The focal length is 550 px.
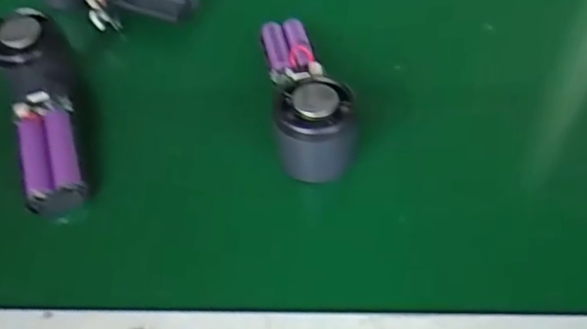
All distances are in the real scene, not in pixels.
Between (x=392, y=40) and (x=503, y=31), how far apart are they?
138 millimetres

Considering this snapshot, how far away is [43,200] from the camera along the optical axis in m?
0.369

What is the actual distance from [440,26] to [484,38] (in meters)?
0.057

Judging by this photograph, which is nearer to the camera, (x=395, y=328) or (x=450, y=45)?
(x=395, y=328)

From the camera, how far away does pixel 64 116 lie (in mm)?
404

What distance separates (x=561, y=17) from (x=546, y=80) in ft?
0.256

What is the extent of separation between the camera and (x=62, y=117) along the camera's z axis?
40.3 cm

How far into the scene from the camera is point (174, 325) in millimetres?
319

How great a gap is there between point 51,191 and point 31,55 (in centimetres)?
11.5

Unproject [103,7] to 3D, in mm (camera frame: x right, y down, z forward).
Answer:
(-165, -137, 479)

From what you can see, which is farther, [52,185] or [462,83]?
[462,83]

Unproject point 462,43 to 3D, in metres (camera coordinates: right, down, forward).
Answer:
(0.212, -0.152, 0.689)

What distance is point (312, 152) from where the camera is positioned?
37.0 cm

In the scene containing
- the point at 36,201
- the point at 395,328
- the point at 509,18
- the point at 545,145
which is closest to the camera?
the point at 395,328

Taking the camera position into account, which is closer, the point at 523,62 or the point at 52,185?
the point at 52,185

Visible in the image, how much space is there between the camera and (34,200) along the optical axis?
367 millimetres

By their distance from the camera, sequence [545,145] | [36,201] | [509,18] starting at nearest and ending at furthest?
[36,201], [509,18], [545,145]

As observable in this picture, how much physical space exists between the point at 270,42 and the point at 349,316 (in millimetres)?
238

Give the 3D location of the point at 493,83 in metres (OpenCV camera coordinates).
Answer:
(0.249, -0.101, 0.684)

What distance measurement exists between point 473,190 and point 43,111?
527mm

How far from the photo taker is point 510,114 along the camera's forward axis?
694 mm

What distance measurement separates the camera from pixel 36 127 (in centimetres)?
39.4

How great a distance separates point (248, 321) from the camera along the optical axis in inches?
12.65
